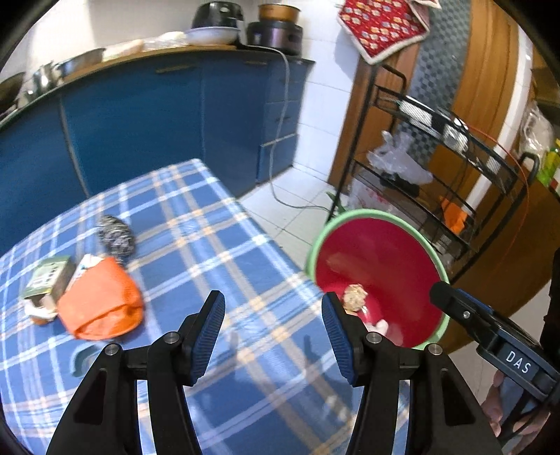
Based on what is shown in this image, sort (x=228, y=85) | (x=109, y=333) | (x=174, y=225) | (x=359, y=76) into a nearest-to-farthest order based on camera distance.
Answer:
(x=109, y=333), (x=174, y=225), (x=228, y=85), (x=359, y=76)

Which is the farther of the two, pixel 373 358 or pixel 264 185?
pixel 264 185

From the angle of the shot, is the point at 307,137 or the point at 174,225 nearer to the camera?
the point at 174,225

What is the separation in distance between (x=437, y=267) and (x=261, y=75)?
0.961 metres

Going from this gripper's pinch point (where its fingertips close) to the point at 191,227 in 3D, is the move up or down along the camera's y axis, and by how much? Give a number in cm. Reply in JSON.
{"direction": "up", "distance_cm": 5.0}

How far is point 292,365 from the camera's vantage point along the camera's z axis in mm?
167

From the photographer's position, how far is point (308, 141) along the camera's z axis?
1.309 metres

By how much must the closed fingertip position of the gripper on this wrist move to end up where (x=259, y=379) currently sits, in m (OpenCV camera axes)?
(-0.013, 0.085, 0.026)

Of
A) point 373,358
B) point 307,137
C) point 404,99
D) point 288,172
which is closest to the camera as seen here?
point 373,358

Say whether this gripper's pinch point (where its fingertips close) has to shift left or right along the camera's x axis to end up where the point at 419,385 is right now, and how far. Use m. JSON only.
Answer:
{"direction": "right", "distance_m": 0.052}

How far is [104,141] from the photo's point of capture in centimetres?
41.1

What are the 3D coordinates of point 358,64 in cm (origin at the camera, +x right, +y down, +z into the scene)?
(44.1, -92.8, 80.3)

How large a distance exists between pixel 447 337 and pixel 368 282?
0.549 metres

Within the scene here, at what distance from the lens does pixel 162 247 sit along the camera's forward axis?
0.239m

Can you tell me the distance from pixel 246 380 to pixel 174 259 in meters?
0.153

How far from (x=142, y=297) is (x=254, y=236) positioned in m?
0.151

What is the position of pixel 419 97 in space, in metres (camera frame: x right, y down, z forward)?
(0.733, -0.721, 0.733)

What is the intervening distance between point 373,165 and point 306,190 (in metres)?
0.807

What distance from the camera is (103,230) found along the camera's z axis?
0.650 ft

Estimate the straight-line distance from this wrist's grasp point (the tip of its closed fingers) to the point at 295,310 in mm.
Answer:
84

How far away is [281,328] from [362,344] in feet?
0.424

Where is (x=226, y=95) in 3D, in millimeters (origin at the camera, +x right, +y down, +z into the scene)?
(-188, -556, 688)

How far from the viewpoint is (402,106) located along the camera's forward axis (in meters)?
0.392

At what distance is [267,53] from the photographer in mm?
680

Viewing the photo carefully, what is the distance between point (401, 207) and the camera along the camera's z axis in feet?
1.558

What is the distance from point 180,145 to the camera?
661mm
